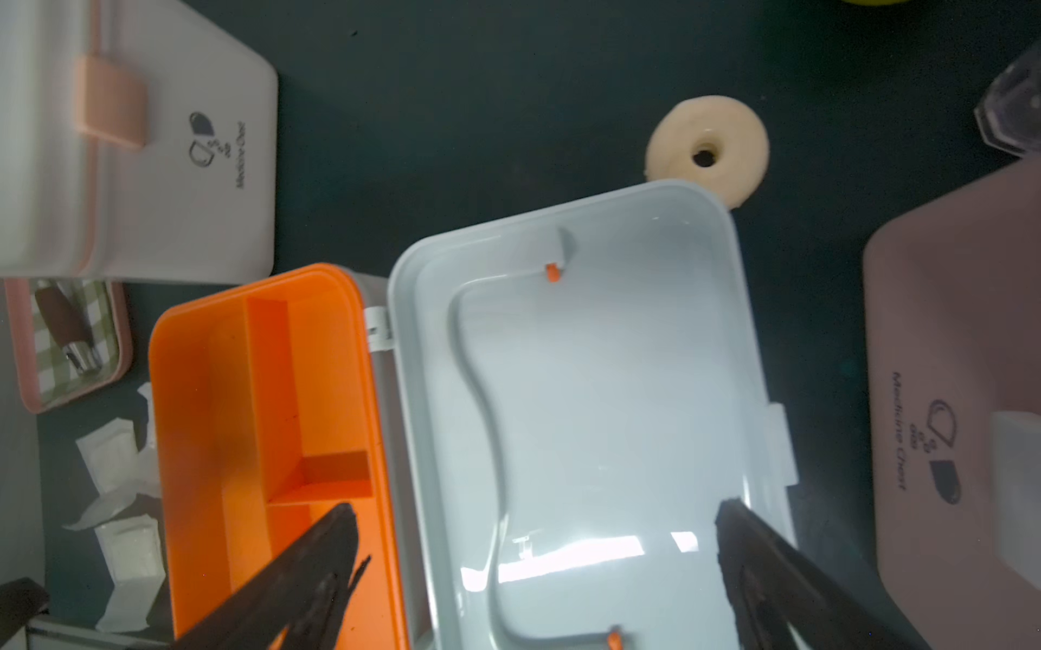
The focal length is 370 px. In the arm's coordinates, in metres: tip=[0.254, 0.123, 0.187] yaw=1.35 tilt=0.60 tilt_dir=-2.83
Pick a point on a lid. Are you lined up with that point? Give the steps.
Lid: at (591, 414)
Spot straight below the gripper: (589, 437)
Error right in the image ≈ 0.001 m
Error up in the image ≈ 0.010 m
Image right, in the arm's axes = (cos(yaw), sin(yaw)) = (cos(1.35), sin(1.35)) = (0.219, 0.976)
Image up, in the arm's axes = (-sin(yaw), cos(yaw)) = (-0.976, 0.219)
Move = error right × image right + error up × image up = 0.001 × (0.219, 0.976) + 0.010 × (-0.976, 0.219) = (-0.010, 0.003) m
New position = tip + move = (0.254, 0.123) + (-0.010, 0.003) = (0.244, 0.126) m
Distance to move = √((-0.010)² + 0.003²) = 0.010 m
Lined up (within 0.02 m)? 0.010 < 0.02, so yes
